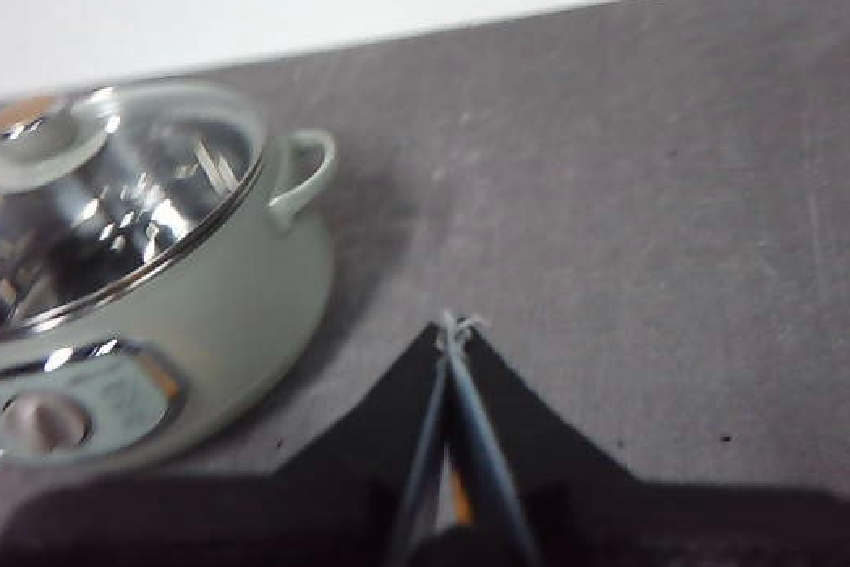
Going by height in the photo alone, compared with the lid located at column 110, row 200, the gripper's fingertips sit lower.
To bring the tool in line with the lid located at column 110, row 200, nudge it left.
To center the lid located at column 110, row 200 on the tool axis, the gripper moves 240 millimetres left and 113 millimetres down.
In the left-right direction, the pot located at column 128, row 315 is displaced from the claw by 159 millimetres left.
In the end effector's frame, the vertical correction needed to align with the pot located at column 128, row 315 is 109 millimetres down.
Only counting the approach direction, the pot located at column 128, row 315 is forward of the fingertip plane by 197 millimetres.
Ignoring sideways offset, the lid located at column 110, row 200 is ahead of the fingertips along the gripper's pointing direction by 361 millimetres.
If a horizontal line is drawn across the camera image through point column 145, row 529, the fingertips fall above it.
